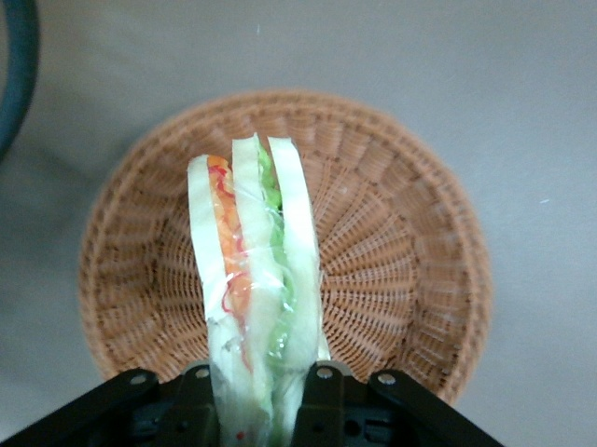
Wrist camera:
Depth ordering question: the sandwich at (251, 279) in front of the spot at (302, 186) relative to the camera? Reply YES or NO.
YES
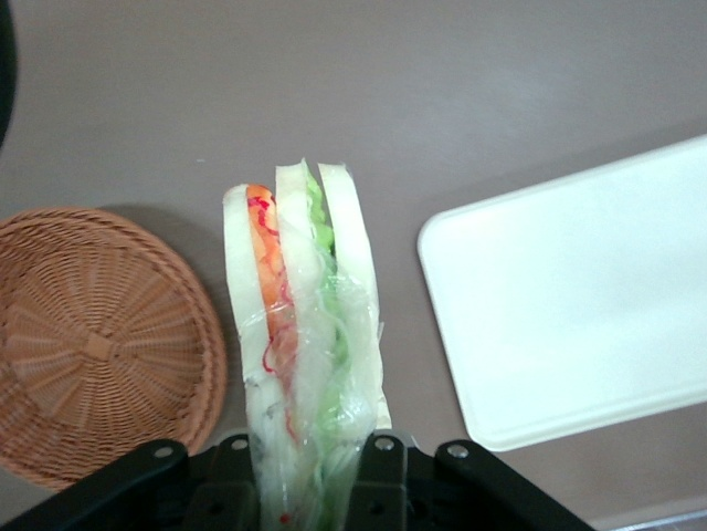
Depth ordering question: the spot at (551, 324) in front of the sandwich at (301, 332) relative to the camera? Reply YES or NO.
NO
